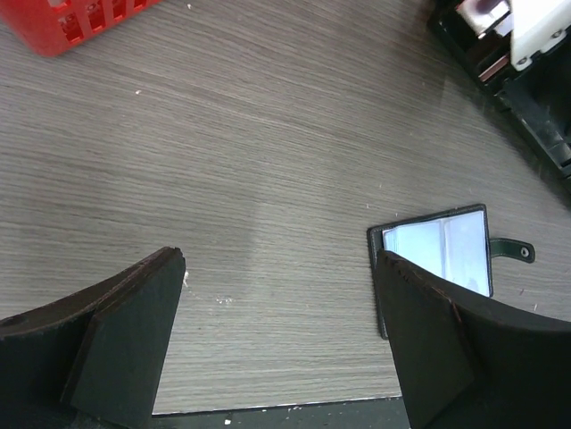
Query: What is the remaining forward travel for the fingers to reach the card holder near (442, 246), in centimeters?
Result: 11.4
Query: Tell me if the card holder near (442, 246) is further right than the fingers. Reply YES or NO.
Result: YES
